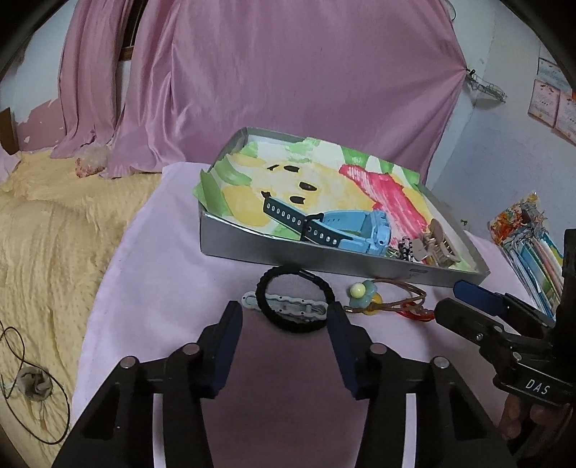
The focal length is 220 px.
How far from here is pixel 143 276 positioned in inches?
5.06

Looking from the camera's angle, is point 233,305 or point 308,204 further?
point 308,204

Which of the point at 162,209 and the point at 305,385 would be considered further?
the point at 162,209

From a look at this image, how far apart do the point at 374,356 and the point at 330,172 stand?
29.6 centimetres

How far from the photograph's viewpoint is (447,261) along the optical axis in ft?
0.65

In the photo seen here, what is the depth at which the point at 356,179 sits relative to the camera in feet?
1.07

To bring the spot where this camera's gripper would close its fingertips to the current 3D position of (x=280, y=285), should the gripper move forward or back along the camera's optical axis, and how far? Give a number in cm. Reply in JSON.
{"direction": "forward", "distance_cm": 2.5}

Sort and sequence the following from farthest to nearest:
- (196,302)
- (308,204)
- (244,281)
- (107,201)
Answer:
(107,201), (308,204), (244,281), (196,302)

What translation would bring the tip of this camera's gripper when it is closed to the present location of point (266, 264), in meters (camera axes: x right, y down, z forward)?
(-0.014, -0.025, 0.036)

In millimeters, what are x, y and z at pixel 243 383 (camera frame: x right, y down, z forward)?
(-22, 71, 102)

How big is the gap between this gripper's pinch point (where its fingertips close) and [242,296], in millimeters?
30

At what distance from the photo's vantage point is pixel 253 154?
0.964 feet

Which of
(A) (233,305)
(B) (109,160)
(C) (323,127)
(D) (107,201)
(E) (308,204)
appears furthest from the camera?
(C) (323,127)

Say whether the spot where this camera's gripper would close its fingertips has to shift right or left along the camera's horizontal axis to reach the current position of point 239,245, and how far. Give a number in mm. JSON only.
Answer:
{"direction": "left", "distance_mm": 30}

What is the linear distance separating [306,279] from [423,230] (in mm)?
235

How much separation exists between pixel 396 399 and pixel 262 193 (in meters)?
0.22

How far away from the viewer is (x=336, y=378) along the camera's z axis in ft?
0.38

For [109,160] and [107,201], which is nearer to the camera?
[107,201]

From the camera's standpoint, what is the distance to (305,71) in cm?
67.8

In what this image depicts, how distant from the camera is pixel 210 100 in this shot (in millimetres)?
670

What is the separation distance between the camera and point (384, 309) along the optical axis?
0.15m

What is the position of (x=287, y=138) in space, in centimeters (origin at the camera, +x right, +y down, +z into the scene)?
(0.4, -18.1, 32.3)

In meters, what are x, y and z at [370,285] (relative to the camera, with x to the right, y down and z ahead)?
(0.063, 0.025, 0.153)

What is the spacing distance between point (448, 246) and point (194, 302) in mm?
278

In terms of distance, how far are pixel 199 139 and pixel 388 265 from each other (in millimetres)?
789

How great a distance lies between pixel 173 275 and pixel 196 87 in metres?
0.84

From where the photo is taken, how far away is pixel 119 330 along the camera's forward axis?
98mm
